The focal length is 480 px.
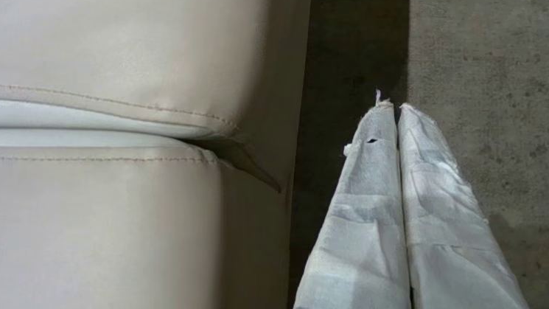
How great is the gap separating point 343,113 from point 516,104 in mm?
248

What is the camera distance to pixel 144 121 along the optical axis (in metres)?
0.256

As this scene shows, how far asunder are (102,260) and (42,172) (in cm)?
5.5

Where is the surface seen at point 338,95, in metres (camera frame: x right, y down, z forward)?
(0.093, -0.084, 0.685)

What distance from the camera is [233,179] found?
0.284 metres

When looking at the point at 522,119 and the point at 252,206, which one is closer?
the point at 252,206

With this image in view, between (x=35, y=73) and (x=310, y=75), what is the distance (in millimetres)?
470

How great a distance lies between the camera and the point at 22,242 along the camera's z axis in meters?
0.245

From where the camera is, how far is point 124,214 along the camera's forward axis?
243 mm

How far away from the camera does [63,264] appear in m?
0.239

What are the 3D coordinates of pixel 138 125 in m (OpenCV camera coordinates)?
(-0.067, -0.015, 0.257)

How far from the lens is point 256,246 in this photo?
0.331 metres

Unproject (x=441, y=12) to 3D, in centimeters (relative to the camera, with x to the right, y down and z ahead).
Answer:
(24.9, -21.1, 68.3)

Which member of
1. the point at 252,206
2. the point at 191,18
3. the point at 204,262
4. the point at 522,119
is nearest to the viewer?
the point at 204,262

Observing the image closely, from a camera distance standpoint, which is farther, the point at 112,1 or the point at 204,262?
the point at 112,1

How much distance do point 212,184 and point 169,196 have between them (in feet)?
0.073

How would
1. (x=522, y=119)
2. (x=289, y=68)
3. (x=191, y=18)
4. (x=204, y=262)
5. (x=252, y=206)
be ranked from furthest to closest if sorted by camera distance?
1. (x=522, y=119)
2. (x=289, y=68)
3. (x=252, y=206)
4. (x=191, y=18)
5. (x=204, y=262)

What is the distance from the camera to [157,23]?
26.4cm

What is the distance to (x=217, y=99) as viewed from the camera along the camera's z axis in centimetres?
25.9

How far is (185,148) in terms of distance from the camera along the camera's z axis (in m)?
0.257

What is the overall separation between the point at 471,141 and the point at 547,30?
0.206 m

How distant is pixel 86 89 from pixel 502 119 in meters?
0.557

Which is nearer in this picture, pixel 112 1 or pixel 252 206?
pixel 112 1
